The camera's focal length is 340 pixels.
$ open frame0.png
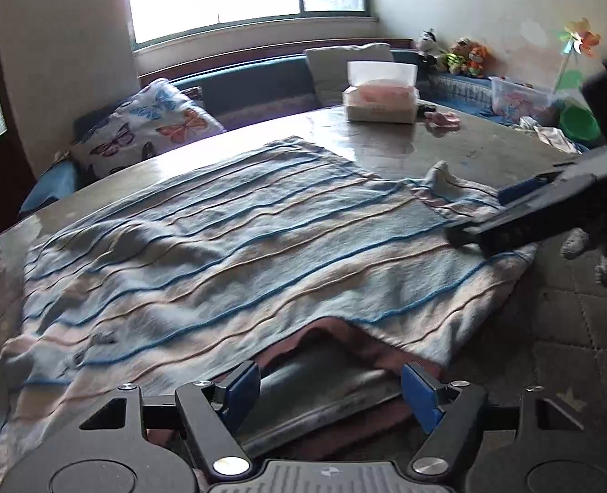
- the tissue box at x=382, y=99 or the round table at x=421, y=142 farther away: the tissue box
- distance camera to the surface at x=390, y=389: 158 mm
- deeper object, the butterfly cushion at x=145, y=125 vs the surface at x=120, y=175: the butterfly cushion at x=145, y=125
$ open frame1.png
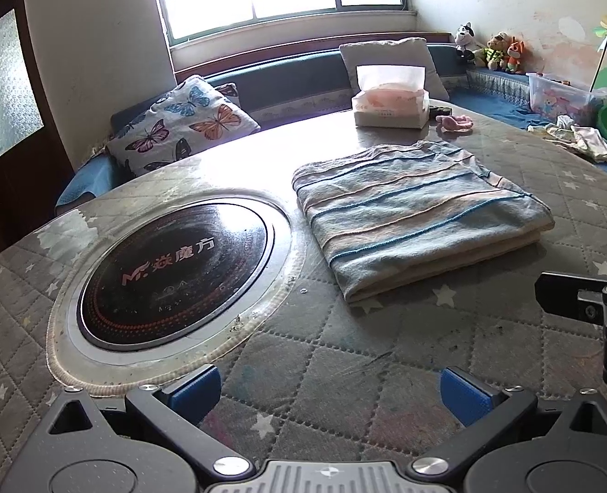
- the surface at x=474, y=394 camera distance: 96 mm
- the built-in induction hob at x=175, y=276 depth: 321 mm
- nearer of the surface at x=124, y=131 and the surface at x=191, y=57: the surface at x=124, y=131
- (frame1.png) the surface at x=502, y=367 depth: 175 mm
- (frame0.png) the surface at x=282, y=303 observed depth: 225 mm
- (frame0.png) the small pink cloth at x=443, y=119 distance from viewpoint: 527 mm
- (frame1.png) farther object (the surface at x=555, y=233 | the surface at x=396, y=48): the surface at x=396, y=48
